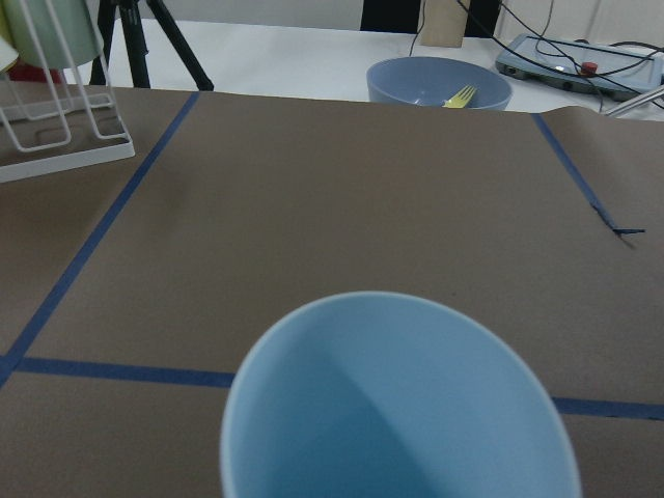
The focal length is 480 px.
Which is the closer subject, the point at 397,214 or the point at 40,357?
the point at 40,357

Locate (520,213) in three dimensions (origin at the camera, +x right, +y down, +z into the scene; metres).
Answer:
(0.157, -0.032, 0.402)

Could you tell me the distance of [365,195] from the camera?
0.412 meters

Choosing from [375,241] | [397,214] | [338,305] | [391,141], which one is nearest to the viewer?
[338,305]

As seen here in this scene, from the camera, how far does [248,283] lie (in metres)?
0.324

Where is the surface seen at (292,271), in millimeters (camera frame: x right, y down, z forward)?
(-28, 14, 334)

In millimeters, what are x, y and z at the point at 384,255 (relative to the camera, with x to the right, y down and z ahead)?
(38, 3, 352)

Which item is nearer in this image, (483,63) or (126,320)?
(126,320)

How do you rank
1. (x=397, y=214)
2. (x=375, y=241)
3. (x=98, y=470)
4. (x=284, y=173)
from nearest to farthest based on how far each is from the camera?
(x=98, y=470) → (x=375, y=241) → (x=397, y=214) → (x=284, y=173)

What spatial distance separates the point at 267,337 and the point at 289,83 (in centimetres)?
78.8

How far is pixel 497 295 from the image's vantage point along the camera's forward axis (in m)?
0.326

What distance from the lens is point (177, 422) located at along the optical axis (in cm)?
24.4

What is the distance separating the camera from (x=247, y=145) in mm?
470

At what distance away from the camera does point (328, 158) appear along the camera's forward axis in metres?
0.458

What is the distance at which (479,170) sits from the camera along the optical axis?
1.489 ft

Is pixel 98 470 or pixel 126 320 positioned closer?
pixel 98 470

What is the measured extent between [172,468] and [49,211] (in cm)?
24.7

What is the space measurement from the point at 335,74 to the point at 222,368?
760 millimetres

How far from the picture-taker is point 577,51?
3.261 ft

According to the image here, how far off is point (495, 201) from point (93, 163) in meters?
0.355

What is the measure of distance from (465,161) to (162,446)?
363 millimetres

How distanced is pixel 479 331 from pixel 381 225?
22.9cm

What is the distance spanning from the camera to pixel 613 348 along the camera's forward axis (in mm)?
295
